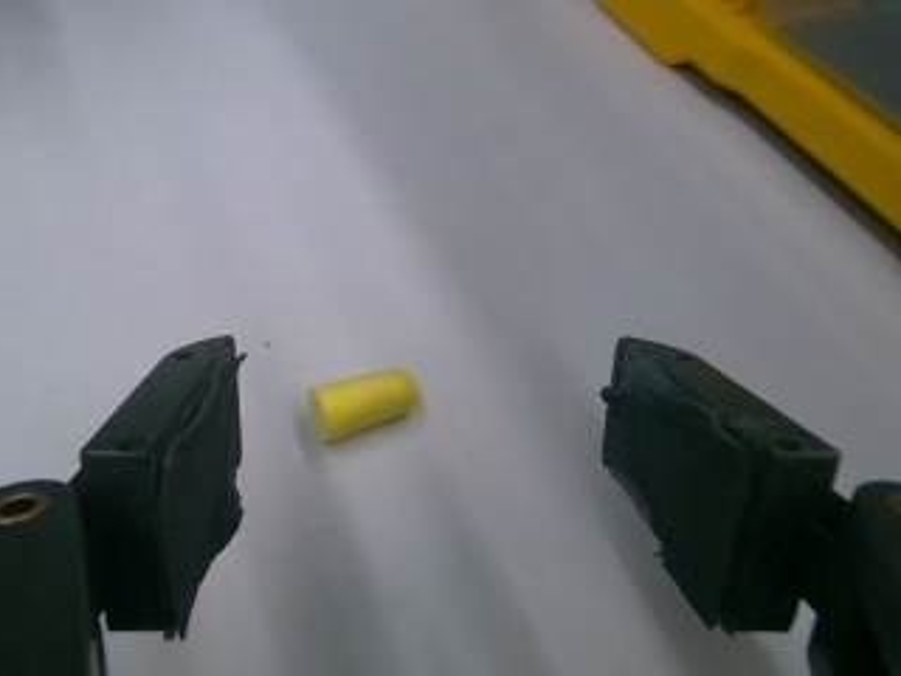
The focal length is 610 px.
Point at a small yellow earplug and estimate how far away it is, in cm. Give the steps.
Location: (356, 401)
Edge pixels: (310, 417), (417, 390)
Span in pixels = √((417 - 310)² + (417 - 390)²) = 110 px
Physical span ≈ 2.5 cm
Distance = focal length · physical span / span in pixels = 610 · 2.5 / 110 = 13.9 cm
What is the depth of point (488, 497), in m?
0.135
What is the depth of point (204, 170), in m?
0.188
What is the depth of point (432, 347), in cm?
15.6
